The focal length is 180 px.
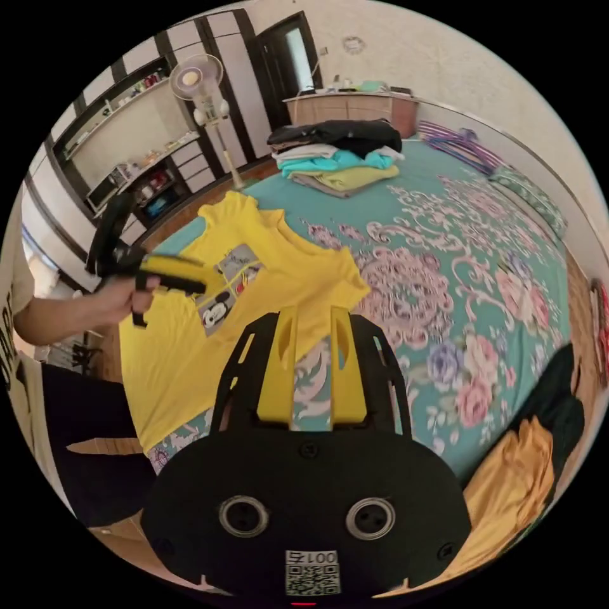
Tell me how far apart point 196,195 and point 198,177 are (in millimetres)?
242

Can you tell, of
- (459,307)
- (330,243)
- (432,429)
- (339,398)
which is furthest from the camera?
(330,243)

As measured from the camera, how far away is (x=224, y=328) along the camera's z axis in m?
0.316

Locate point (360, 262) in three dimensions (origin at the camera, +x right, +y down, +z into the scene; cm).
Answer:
(10.7, -9.7, 33.8)

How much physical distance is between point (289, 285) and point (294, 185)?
16.89 inches

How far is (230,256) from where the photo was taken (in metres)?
0.400

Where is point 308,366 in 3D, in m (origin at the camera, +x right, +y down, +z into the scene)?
(0.004, 0.083, 0.265)

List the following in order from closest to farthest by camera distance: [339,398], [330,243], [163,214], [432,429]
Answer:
1. [339,398]
2. [432,429]
3. [330,243]
4. [163,214]

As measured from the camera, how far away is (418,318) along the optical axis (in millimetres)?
271

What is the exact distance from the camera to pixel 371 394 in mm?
66

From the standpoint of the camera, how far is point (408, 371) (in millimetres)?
238

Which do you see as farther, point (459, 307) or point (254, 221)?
point (254, 221)

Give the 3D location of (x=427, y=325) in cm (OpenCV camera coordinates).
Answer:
(20.7, 2.2, 26.3)

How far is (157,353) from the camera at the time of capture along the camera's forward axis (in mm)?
312

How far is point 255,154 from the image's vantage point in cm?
192.0

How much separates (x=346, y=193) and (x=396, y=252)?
0.826 ft

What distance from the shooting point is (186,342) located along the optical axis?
1.035 ft

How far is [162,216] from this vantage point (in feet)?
5.925

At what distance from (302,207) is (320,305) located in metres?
0.323

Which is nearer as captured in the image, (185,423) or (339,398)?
(339,398)

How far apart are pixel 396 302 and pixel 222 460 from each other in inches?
12.40

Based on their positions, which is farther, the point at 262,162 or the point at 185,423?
the point at 262,162

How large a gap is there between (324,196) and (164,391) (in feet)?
2.082
